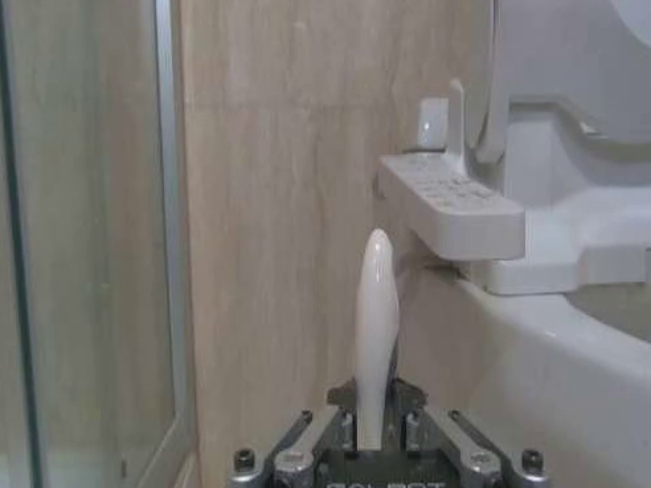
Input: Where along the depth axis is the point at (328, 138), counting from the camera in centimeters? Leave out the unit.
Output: 79.4
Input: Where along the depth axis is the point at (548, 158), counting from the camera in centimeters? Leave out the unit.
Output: 44.3
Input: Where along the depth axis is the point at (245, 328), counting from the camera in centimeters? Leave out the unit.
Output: 80.2
